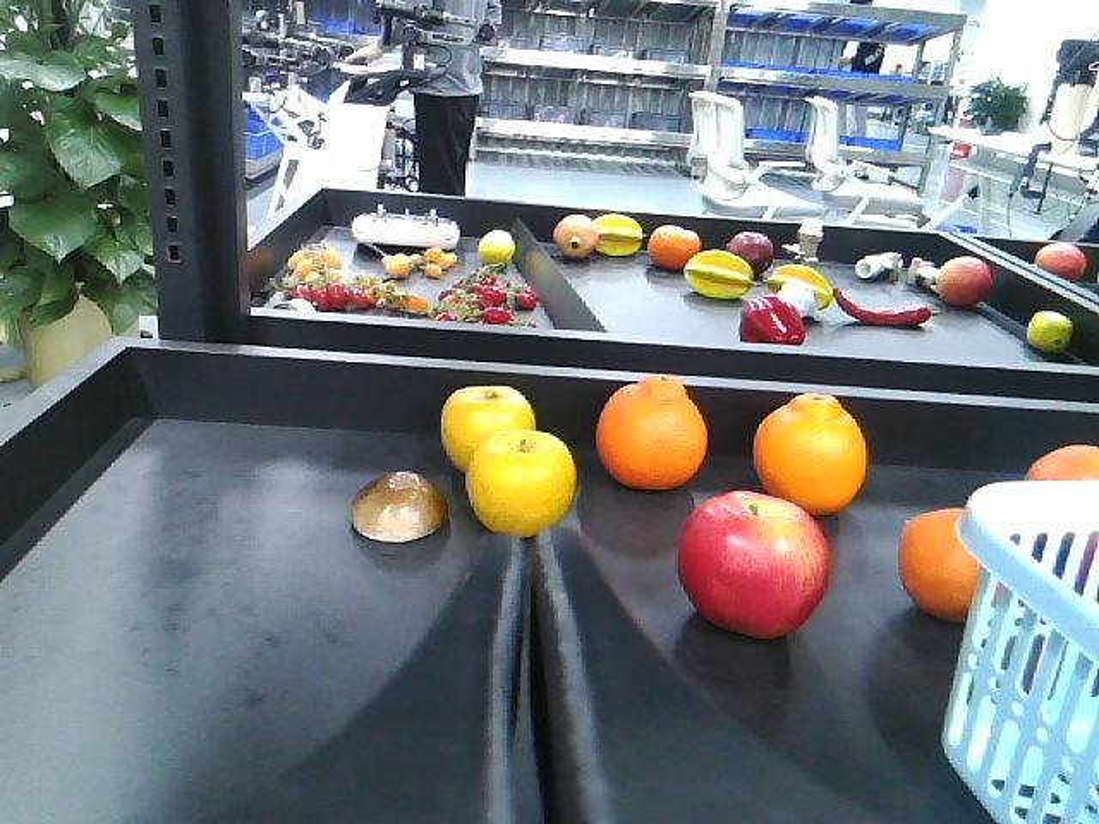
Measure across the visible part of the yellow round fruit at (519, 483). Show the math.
Physical size ≈ 8.3 cm
Edge pixels: (466, 483), (576, 483)
Size in the image = 576 - 466 = 110 px
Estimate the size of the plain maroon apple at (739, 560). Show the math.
Physical size ≈ 9.2 cm
Edge pixels: (681, 544), (827, 584)
Size in the image = √((827 - 681)² + (584 - 544)²) = 151 px
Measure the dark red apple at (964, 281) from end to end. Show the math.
Physical size ≈ 7.9 cm
Edge pixels: (964, 256), (964, 306)
Size in the image = 306 - 256 = 50 px
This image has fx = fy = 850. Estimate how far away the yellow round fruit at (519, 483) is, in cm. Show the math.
Distance = focal length · physical size / size in the image = 850 · 8.3 / 110 = 64.1 cm
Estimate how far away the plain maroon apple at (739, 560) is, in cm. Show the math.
Distance = focal length · physical size / size in the image = 850 · 9.2 / 151 = 51.8 cm
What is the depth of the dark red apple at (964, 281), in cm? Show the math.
Distance = focal length · physical size / size in the image = 850 · 7.9 / 50 = 134.3 cm
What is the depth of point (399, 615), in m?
0.547
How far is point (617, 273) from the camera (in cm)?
142.6
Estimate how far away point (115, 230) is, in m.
2.071
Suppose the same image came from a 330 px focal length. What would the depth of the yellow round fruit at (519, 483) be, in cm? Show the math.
Distance = focal length · physical size / size in the image = 330 · 8.3 / 110 = 24.9 cm
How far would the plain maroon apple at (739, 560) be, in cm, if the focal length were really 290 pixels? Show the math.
Distance = focal length · physical size / size in the image = 290 · 9.2 / 151 = 17.7 cm
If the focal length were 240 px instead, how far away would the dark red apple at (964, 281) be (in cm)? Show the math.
Distance = focal length · physical size / size in the image = 240 · 7.9 / 50 = 37.9 cm
